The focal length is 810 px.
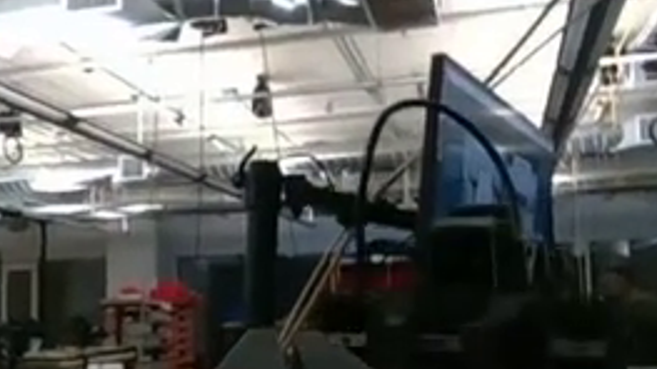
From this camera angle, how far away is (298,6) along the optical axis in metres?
3.781

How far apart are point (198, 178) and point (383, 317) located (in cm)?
467.8

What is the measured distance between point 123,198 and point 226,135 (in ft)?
2.514

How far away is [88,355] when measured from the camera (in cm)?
415.6

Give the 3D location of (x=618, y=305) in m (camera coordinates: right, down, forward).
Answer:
(0.167, 0.072, 0.498)

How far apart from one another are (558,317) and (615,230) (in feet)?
15.036

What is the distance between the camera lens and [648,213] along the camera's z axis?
486.1 cm

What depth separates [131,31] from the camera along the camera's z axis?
12.329ft

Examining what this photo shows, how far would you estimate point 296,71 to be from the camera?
4.900 m

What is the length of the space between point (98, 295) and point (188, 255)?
608 millimetres

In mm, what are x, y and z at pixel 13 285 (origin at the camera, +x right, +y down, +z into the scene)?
(-1786, 572, 4372)

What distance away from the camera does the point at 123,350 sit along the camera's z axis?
13.946 feet

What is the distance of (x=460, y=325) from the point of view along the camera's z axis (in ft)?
1.618

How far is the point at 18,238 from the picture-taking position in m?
4.834

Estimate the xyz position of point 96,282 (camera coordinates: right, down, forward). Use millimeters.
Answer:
(-1443, 611, 4849)

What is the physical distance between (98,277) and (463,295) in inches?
182.98

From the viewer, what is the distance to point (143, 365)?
4.238 metres

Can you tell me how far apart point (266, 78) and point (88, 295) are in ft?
5.612
